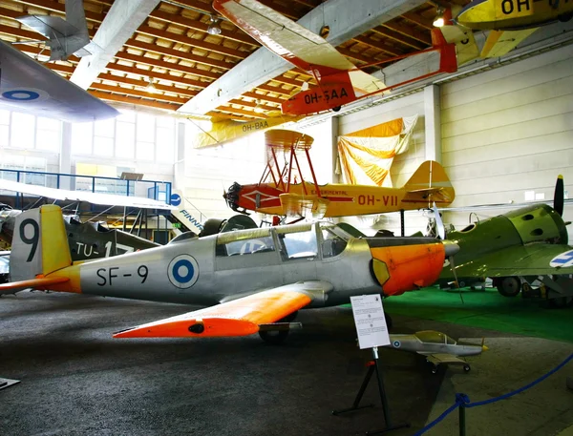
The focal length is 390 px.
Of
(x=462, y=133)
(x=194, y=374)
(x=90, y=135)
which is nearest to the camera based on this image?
(x=194, y=374)

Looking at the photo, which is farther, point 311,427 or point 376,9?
point 376,9

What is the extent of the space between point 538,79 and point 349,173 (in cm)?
746

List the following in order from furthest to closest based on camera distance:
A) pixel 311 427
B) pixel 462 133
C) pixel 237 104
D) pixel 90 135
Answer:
pixel 90 135
pixel 237 104
pixel 462 133
pixel 311 427

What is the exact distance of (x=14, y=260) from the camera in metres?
6.25

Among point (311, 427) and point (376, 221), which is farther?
point (376, 221)

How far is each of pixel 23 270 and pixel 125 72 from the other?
1058 centimetres

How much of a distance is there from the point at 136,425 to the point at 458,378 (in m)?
2.95

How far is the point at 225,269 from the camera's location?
569cm

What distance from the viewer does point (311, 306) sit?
199 inches

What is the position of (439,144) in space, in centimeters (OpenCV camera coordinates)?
(551, -264, 1393)

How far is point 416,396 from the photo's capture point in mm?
3352

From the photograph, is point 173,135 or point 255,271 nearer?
point 255,271

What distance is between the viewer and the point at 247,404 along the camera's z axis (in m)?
3.27

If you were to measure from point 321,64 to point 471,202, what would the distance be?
7191 millimetres

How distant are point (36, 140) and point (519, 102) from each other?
2302 cm

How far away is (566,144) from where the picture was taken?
1095 cm

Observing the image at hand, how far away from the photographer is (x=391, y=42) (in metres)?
13.0

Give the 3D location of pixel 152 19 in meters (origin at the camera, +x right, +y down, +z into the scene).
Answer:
(-3.79, -5.61, 10.94)

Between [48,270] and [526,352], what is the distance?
683cm

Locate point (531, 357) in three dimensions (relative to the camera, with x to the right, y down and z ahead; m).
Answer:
(2.81, 1.60, 4.44)

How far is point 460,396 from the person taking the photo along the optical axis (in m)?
2.25

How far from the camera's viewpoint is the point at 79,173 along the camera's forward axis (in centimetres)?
2195
